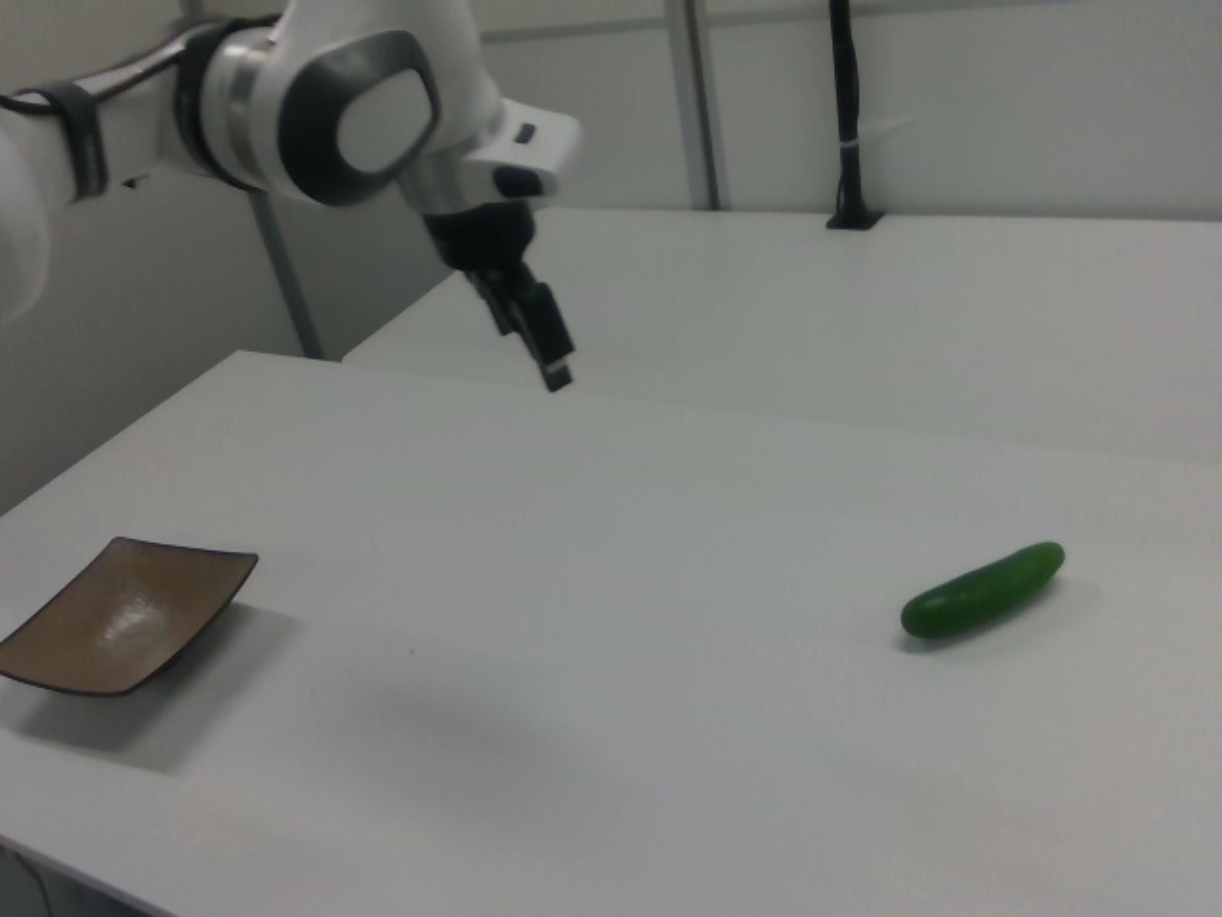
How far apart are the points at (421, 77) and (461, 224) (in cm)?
12.6
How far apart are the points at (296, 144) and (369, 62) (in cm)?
6.3
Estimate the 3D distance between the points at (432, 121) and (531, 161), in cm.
7.1
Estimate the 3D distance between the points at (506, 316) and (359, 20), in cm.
24.6
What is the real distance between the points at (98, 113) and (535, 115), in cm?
26.9
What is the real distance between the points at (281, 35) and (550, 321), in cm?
26.1
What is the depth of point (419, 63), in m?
0.68
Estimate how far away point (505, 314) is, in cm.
84.8
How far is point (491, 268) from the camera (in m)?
0.82
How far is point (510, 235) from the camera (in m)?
0.81
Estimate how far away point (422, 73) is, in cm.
68.5
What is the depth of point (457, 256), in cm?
81.3
